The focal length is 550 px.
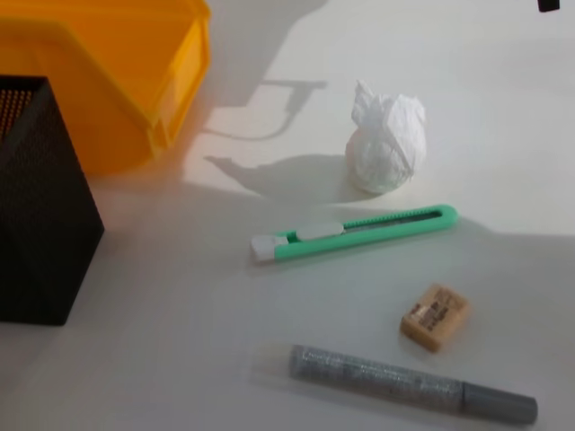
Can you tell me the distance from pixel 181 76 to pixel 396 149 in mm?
152

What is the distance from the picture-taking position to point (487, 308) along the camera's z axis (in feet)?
0.979

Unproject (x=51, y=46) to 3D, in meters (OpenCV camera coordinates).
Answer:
(-0.120, -0.090, 0.288)

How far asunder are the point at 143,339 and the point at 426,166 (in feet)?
0.716

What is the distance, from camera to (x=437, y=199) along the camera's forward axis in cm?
35.6

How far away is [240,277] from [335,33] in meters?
0.289

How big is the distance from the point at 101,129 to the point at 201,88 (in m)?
0.137

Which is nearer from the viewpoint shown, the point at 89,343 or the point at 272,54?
the point at 89,343

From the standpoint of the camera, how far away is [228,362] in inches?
10.94

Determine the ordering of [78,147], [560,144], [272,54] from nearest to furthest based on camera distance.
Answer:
[78,147]
[560,144]
[272,54]

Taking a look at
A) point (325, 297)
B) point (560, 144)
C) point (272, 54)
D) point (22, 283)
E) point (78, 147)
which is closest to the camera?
point (22, 283)

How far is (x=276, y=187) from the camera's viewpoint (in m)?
0.366

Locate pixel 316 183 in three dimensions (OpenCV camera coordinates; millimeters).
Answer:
(24, -23, 368)

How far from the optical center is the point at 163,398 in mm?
265

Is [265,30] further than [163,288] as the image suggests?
Yes

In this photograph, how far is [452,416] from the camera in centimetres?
25.7

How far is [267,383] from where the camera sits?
0.269 meters

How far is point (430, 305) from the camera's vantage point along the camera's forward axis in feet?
0.929

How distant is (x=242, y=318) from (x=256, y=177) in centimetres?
11.3

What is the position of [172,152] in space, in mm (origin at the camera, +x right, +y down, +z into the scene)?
(-78, -47, 392)

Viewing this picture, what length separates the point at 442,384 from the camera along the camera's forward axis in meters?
0.253

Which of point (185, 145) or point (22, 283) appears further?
point (185, 145)
